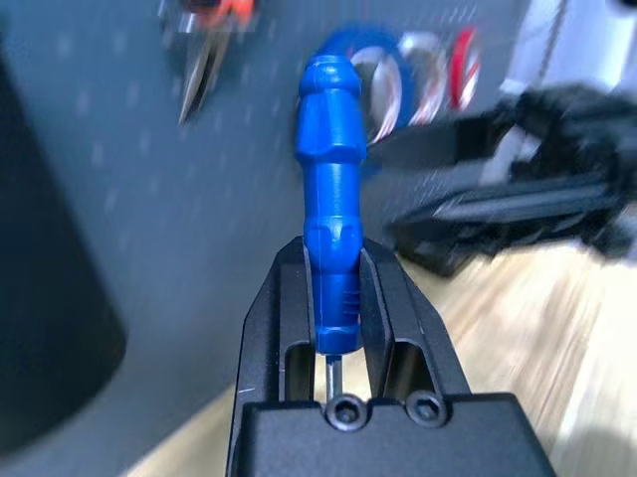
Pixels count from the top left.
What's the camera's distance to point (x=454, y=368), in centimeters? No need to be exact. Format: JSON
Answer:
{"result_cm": 8}
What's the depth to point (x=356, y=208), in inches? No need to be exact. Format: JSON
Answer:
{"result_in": 5}
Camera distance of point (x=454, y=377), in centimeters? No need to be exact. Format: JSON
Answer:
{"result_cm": 8}
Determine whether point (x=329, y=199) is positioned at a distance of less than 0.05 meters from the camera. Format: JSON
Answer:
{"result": false}
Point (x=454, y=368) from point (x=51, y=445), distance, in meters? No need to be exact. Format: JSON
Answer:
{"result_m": 0.25}
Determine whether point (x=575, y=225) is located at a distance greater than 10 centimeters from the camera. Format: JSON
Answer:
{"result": true}
